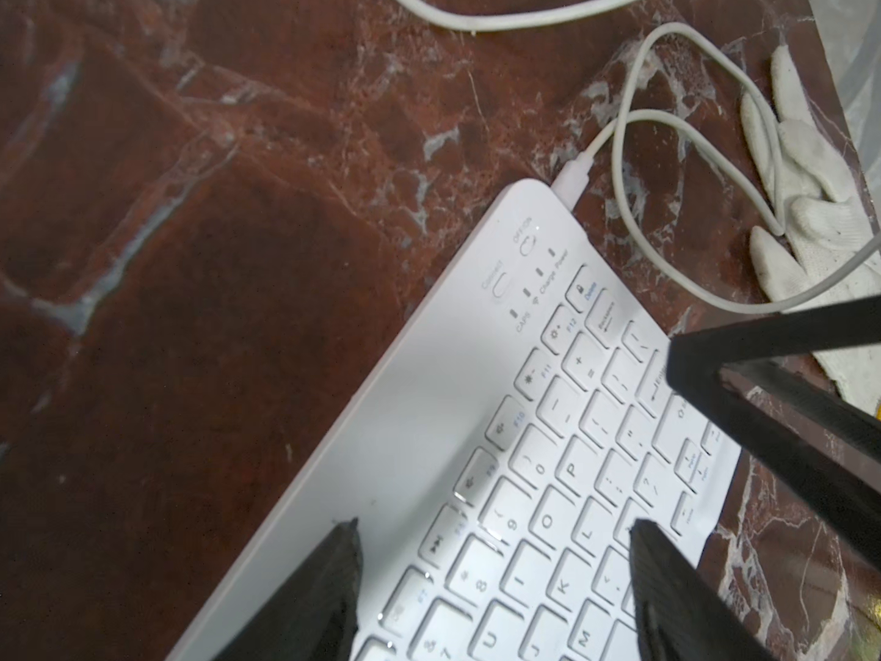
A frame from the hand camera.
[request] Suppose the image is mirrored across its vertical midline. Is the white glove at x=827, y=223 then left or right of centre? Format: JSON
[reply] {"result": "left"}
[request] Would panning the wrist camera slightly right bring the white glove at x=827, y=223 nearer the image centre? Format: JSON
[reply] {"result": "yes"}
